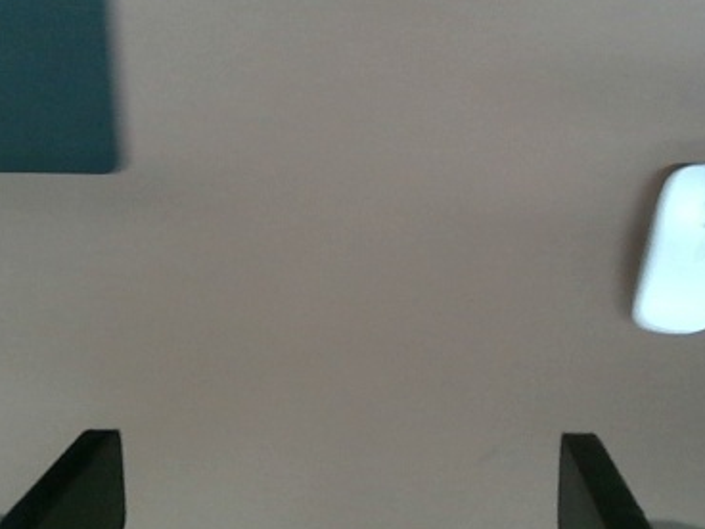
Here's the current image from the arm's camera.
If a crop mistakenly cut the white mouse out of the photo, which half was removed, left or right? right
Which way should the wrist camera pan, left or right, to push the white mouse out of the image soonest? left
